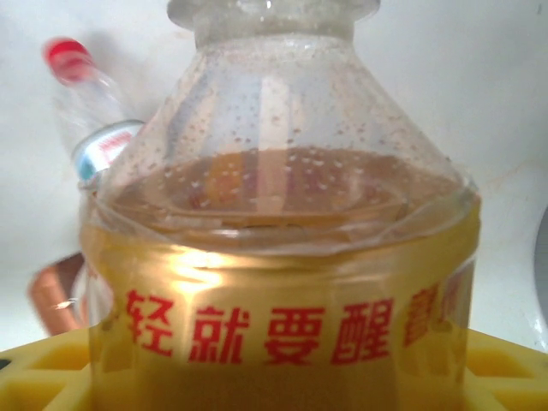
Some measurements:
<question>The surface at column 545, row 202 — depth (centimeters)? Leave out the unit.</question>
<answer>23.9</answer>
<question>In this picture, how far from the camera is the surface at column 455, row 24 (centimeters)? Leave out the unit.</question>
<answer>26.4</answer>
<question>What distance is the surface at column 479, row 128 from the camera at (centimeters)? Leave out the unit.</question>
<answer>25.2</answer>
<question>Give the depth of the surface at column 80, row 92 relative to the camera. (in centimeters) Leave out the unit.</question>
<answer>29.5</answer>
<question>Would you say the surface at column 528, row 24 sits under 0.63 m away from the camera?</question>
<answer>Yes</answer>
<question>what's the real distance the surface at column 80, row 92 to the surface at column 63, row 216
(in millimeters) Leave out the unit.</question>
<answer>110</answer>
